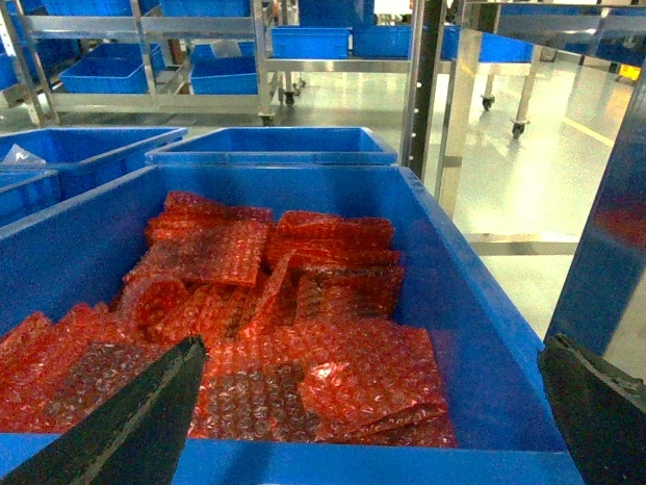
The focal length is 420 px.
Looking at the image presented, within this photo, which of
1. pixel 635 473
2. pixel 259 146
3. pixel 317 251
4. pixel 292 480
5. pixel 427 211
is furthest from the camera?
pixel 259 146

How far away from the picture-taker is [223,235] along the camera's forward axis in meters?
0.477

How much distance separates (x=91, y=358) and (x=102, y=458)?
24.2cm

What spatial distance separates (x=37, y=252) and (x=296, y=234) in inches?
9.54

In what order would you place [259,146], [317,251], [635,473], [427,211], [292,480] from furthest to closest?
[259,146] → [317,251] → [427,211] → [292,480] → [635,473]

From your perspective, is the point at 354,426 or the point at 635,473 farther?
the point at 354,426

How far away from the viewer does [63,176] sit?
1.826 ft

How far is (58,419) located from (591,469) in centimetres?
24.9

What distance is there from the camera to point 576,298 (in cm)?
24.8

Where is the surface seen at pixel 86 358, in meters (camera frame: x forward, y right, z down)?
(0.270, -0.153, 0.075)

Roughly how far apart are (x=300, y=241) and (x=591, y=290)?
0.998ft

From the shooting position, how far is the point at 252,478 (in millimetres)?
120

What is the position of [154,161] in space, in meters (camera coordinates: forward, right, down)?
(0.568, -0.227, -0.109)

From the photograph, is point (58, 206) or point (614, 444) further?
point (58, 206)

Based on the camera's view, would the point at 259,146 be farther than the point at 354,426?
Yes

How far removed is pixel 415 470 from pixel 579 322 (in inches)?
6.98

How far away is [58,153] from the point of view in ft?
3.300

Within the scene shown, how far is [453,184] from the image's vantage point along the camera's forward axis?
84.3 centimetres

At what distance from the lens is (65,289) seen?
365 mm

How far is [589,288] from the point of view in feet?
0.775

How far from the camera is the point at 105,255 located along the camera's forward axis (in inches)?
16.77

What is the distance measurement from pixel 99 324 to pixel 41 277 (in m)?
0.069

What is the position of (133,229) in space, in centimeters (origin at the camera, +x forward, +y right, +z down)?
(48.5, -21.8, -1.5)
